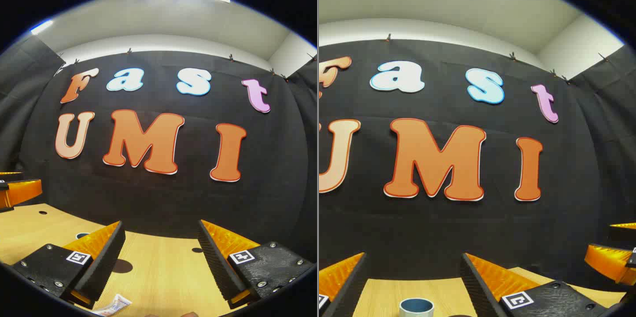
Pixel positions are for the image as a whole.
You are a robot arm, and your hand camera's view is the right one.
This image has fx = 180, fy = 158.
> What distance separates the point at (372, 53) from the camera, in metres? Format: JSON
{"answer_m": 0.573}
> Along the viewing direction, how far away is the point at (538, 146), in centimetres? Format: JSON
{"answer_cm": 74.2}
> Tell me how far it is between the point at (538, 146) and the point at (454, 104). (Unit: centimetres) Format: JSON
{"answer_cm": 39.7}
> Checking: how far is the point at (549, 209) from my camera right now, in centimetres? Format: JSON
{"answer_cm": 70.4}
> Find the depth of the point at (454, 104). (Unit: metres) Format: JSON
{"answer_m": 0.665}
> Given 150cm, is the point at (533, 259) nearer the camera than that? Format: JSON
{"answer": true}
